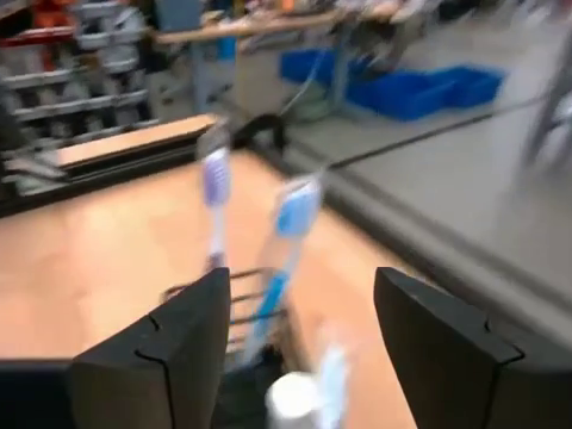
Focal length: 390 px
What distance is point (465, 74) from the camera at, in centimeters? ~320.6 centimeters
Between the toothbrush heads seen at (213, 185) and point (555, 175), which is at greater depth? Point (555, 175)
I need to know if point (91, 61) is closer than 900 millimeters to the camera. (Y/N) N
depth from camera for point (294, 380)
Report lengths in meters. ~0.193 meters
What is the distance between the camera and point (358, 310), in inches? ~14.2 inches
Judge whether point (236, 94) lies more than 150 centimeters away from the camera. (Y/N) Y
